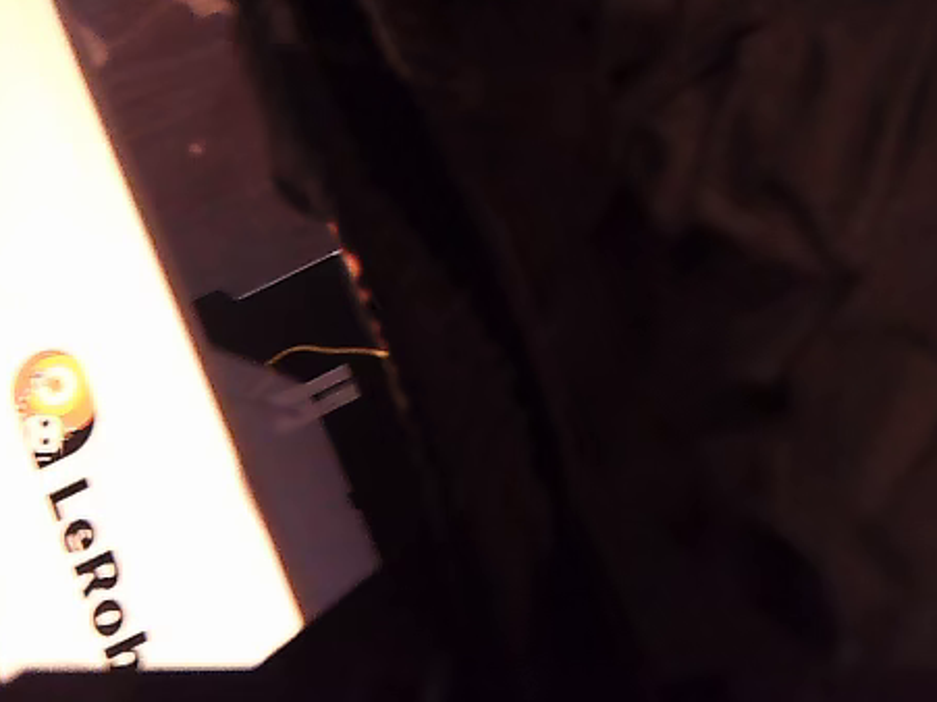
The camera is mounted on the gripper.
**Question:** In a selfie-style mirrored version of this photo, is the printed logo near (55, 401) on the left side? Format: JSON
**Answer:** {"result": "no"}

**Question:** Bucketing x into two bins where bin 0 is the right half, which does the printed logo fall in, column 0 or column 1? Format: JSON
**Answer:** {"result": "column 1"}

